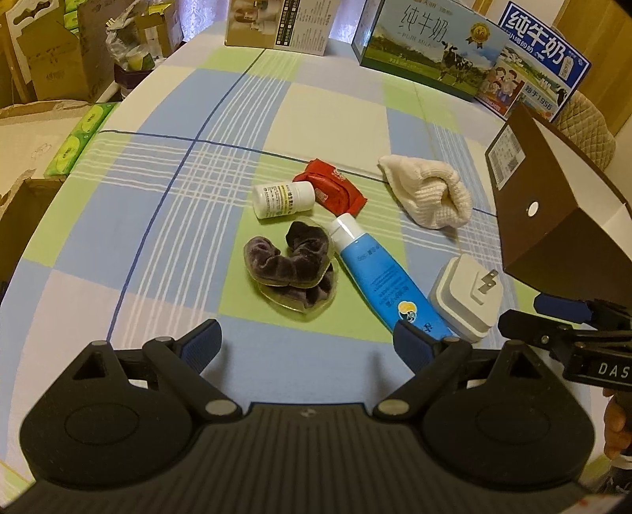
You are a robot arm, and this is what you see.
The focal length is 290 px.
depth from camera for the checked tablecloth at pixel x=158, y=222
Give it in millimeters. I'd estimate 222 millimeters.
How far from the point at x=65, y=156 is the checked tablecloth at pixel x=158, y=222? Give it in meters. Straight line: 0.485 meters.
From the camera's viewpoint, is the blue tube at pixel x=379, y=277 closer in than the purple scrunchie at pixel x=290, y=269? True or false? False.
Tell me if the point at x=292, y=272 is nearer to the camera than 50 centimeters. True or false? True.
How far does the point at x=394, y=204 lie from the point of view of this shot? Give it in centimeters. Roughly 29.2 centimeters.
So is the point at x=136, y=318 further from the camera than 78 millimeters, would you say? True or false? True.
